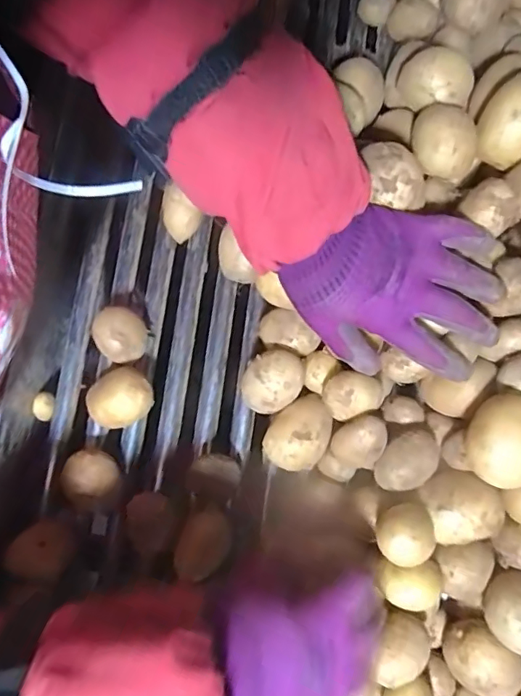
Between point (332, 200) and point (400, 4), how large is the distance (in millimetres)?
287

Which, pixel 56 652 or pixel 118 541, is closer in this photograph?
pixel 56 652

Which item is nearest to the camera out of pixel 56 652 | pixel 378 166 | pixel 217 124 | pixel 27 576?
pixel 56 652

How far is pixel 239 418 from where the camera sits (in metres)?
0.46

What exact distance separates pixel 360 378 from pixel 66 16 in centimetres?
29.4

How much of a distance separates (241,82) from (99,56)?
0.09 meters

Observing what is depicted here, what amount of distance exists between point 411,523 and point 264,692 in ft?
0.48

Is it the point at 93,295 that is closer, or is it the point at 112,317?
the point at 112,317

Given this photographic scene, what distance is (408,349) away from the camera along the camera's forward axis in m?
0.38

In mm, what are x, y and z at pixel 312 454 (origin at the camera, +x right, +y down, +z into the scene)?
(40, 83, 417)

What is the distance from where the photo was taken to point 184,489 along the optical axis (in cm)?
47.1

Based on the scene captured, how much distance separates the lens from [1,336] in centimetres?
23.6

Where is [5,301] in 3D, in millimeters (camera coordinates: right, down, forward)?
(-107, -20, 224)

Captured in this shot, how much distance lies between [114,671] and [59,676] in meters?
0.03

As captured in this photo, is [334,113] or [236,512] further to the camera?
[236,512]

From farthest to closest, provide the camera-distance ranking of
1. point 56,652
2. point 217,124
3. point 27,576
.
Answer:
point 27,576 > point 217,124 > point 56,652

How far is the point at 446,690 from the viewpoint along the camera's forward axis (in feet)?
1.30

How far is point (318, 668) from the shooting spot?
0.959 feet

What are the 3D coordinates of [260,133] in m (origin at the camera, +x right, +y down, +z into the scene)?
(0.000, -0.125, 0.312)

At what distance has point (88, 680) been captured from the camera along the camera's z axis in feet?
0.82

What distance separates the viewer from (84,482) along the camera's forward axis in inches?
16.35

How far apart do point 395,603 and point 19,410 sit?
33.6 cm

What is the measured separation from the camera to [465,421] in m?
0.43
